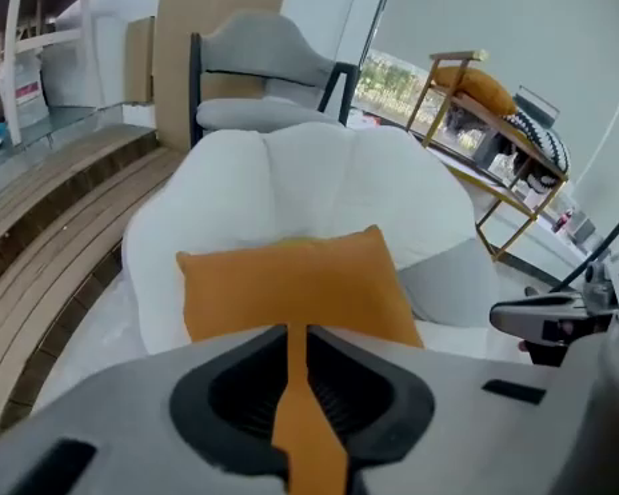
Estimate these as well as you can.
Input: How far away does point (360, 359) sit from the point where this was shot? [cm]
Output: 7.0 centimetres
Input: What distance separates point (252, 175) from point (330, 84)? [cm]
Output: 50.3 centimetres
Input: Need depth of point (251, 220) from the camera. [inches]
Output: 16.2 inches
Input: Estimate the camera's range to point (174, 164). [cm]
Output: 75.5 centimetres
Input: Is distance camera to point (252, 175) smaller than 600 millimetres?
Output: Yes
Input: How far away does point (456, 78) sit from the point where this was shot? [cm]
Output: 37.2 centimetres
